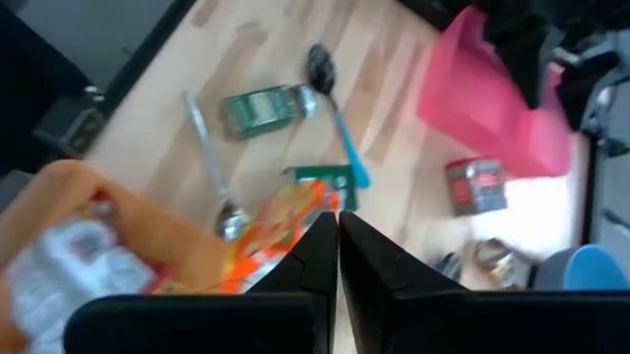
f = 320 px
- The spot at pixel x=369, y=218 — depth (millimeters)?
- About 424 millimeters
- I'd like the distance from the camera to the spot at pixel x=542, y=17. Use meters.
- About 0.309 meters
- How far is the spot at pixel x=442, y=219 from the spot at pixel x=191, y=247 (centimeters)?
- About 34.3 centimeters
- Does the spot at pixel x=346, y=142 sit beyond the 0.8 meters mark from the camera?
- No
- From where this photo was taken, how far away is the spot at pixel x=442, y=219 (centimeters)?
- About 46.5 centimeters
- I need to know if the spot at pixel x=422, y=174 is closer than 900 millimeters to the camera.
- Yes
